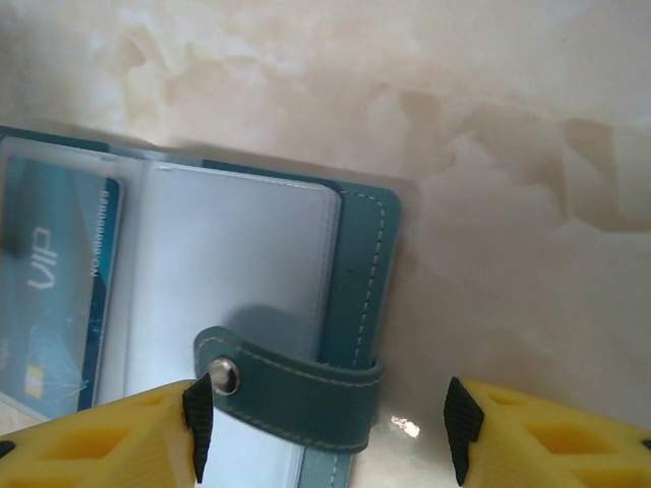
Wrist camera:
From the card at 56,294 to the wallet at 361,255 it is 4.2 in.
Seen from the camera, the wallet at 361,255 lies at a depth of 3.8 in.
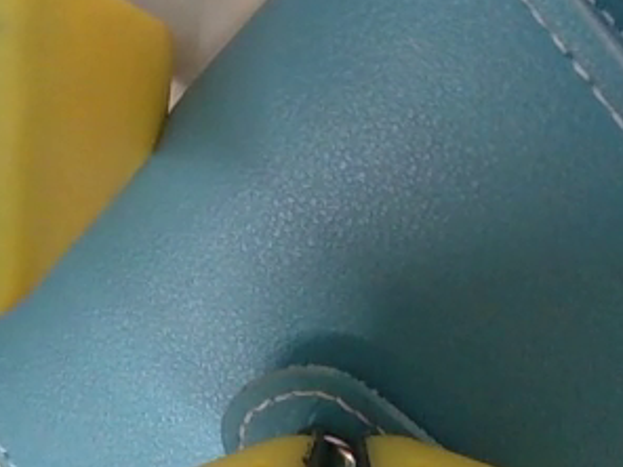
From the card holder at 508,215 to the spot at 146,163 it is 1.7 in.
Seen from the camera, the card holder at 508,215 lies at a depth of 3.2 in.
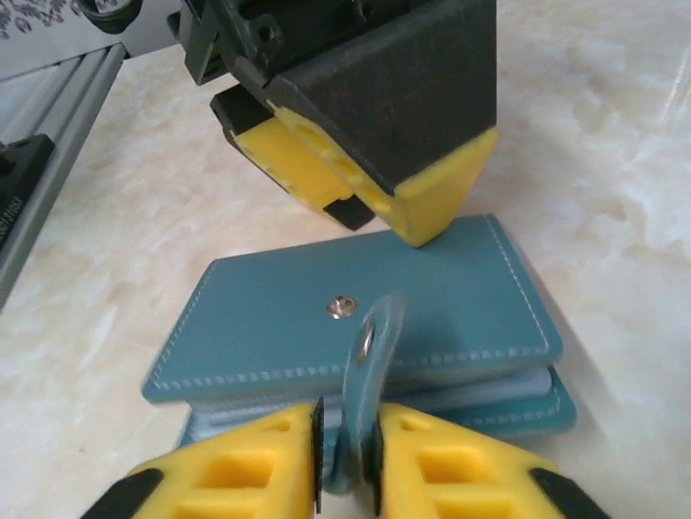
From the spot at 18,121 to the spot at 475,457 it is 17.6 in.
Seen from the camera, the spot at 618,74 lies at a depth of 8.5 in.
